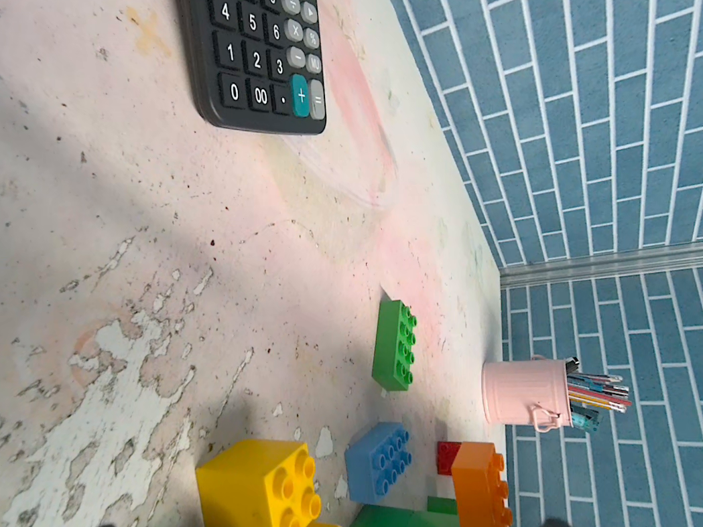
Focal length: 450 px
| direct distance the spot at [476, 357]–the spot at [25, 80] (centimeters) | 64.4 |
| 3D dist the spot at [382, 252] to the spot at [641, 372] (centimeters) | 68.4 |
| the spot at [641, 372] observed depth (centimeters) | 83.2 |
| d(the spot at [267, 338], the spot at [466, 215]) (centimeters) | 55.9 |
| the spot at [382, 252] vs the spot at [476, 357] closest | spot at [382, 252] |
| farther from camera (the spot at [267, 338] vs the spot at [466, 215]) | spot at [466, 215] |
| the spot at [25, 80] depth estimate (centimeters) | 14.5 |
